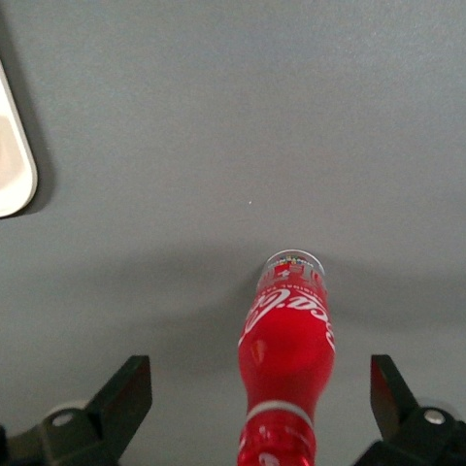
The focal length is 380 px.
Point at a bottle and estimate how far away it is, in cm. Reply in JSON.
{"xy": [287, 335], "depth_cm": 16.7}
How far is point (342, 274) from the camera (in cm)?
29.6
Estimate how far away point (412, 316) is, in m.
0.303
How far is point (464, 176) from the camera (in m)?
0.275
